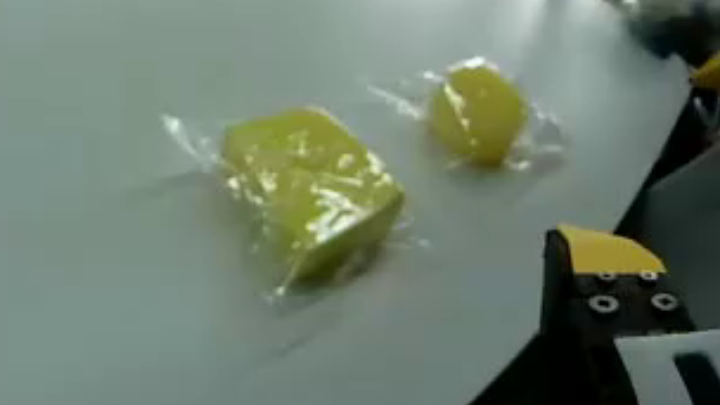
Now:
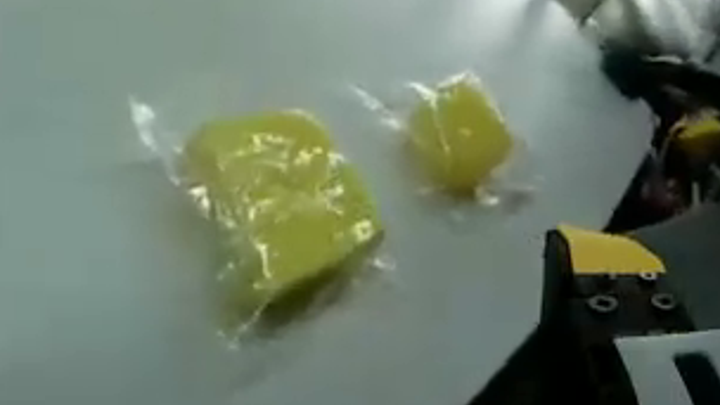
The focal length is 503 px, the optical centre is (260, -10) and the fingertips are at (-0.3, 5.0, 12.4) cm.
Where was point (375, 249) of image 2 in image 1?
[401, 220]
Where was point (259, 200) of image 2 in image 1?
[283, 183]
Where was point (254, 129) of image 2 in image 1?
[273, 127]
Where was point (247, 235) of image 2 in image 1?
[274, 212]
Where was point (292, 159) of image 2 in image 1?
[310, 147]
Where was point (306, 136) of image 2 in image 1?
[321, 127]
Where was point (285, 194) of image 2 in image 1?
[306, 175]
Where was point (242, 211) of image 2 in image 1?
[269, 193]
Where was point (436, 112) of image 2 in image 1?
[451, 95]
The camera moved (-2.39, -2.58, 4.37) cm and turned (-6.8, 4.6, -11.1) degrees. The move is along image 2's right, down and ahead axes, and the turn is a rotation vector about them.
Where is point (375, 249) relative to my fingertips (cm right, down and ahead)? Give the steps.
In image 1: (401, 220)
Lens distortion: large, but it mostly cancels out here
With the camera's turn undone = (401, 220) rotated by (6.8, -4.6, 11.1) degrees = (315, 166)
Parallax in y = 166 - 249 = -83 px
Pixels from centre = 166 - (-10) = 176 px
Depth = (focal length * move down - pixels from centre * move ahead) / parallax = (503 * (-2.58) - 176 * 4.37) / (-83) = (-1297.74 - 769.12) / (-83) = -2066.86 / (-83) = 24.9 cm
Right of the camera ≈ 6.4 cm
Down from the camera ≈ 14.5 cm
Offset = (right, down, depth) - fingertips = (6.4, 14.5, 24.9) - (-0.3, 5.0, 12.4) = (6.7, 9.5, 12.5) cm
Between the fingers? no
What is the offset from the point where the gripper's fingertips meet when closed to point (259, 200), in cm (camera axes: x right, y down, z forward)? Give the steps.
In image 1: (283, 183)
Lens distortion: small
With the camera's turn undone = (283, 183) rotated by (6.8, -4.6, 11.1) degrees = (212, 115)
Parallax in y = 115 - 200 = -85 px
Pixels from centre = 115 - (-10) = 125 px
Depth = (focal length * move down - pixels from centre * move ahead) / parallax = (503 * (-2.58) - 125 * 4.37) / (-85) = (-1297.74 - 546.25) / (-85) = -1843.99 / (-85) = 21.7 cm
Right of the camera ≈ 0.0 cm
Down from the camera ≈ 9.7 cm
Offset = (right, down, depth) - fingertips = (0.0, 9.7, 21.7) - (-0.3, 5.0, 12.4) = (0.3, 4.7, 9.3) cm
Between the fingers? no
